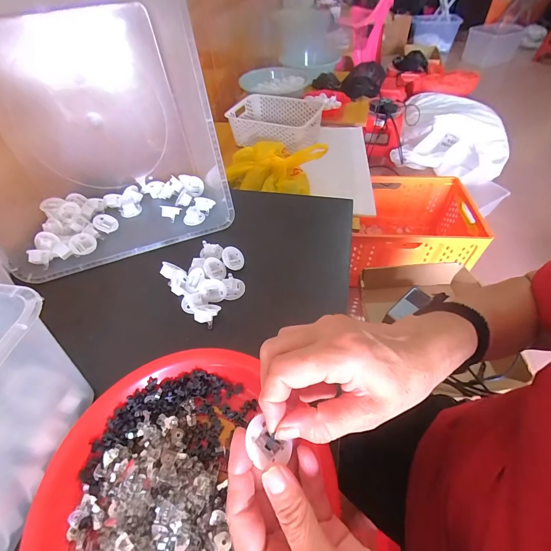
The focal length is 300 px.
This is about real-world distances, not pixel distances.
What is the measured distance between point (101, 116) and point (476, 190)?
71.88 inches

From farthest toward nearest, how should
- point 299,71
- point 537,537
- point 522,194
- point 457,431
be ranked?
point 522,194 → point 299,71 → point 457,431 → point 537,537

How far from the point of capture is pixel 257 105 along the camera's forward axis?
3.739 feet

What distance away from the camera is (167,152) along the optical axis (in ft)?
1.641

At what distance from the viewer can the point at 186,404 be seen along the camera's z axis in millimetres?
288

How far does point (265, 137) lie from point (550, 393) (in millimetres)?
1002

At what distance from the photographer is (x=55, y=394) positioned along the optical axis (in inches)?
11.12

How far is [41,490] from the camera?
0.243 m

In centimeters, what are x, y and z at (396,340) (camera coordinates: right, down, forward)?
(8.0, 4.3, 19.6)

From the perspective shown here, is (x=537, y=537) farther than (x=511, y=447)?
No

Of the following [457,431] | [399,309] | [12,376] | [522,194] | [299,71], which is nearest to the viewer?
[12,376]

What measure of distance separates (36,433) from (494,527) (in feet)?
1.269

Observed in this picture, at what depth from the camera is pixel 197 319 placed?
0.342 metres

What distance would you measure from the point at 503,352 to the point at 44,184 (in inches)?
25.52

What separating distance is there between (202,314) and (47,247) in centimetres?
25.4

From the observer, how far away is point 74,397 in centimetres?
28.8

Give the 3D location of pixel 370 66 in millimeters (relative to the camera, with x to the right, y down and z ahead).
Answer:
(426, -934, 1326)

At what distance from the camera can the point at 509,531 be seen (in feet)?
0.712

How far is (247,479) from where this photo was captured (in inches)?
7.21

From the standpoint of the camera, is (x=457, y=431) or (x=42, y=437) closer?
(x=42, y=437)

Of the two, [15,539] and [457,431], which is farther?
[457,431]

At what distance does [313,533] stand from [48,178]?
56.2 centimetres

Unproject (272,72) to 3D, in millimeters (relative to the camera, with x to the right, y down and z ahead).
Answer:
(-13, -969, 1412)
